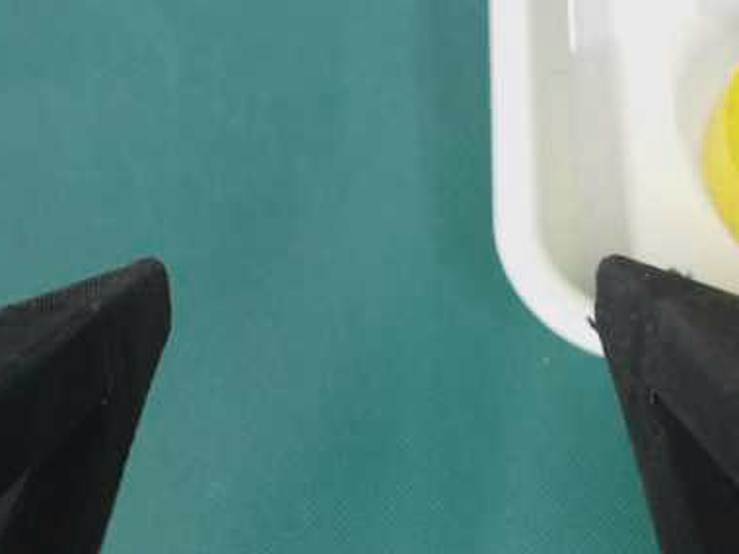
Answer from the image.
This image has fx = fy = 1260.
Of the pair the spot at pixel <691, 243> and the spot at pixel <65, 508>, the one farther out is the spot at pixel <691, 243>.
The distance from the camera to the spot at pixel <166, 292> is 15.7 cm.
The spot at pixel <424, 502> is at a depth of 28.5 cm.
